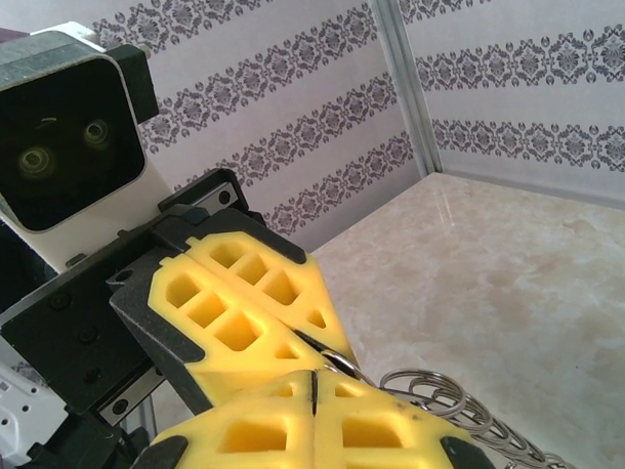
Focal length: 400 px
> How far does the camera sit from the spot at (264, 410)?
7.2 centimeters
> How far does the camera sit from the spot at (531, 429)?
37.1 centimeters
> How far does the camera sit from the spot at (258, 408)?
7.3 centimeters
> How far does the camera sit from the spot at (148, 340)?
11.2 centimeters
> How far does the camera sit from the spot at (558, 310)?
46.8 centimeters
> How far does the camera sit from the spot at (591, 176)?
62.2 centimeters
